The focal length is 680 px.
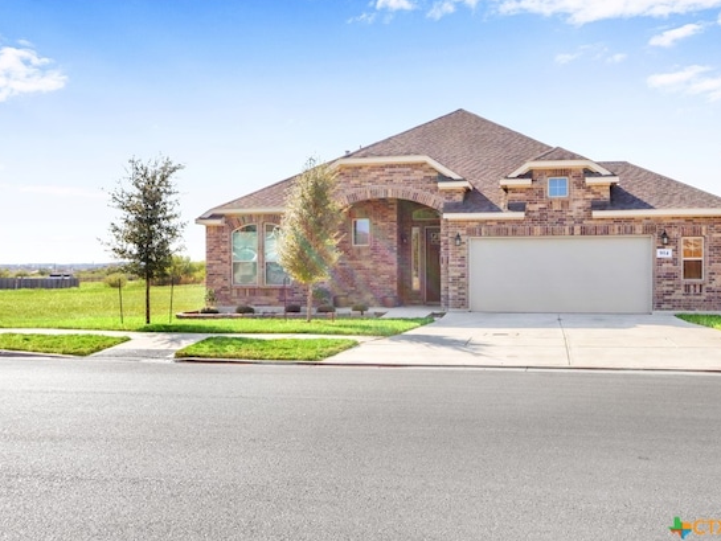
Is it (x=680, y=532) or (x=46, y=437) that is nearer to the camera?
(x=680, y=532)

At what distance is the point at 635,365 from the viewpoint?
1195 centimetres

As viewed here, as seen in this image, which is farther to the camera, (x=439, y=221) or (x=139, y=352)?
(x=439, y=221)

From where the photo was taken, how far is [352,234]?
81.2ft

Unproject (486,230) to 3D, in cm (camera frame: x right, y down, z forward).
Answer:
(413, -131, 2235)

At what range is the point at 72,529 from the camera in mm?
4704

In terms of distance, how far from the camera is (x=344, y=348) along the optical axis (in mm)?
14077

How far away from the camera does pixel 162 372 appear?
38.7 feet

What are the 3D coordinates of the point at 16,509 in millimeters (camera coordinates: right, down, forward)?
(-2572, 1790, 5066)

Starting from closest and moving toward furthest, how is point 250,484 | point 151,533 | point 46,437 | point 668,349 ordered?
1. point 151,533
2. point 250,484
3. point 46,437
4. point 668,349

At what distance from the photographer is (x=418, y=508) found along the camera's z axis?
5044mm

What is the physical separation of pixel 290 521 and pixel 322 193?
15.3m

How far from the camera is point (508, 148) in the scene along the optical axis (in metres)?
27.5

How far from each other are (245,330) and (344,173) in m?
8.76

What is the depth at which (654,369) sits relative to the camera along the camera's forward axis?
11655 mm

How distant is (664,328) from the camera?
17.2 metres

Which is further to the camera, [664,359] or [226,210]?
[226,210]

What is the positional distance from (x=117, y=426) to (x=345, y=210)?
15721 millimetres

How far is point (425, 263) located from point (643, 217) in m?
7.81

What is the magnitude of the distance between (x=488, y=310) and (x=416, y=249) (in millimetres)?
4331

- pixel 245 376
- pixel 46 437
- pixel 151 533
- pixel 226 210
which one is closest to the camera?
pixel 151 533

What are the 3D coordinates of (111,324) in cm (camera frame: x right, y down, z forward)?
(-693, 151, 1889)

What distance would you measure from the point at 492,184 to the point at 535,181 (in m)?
2.54
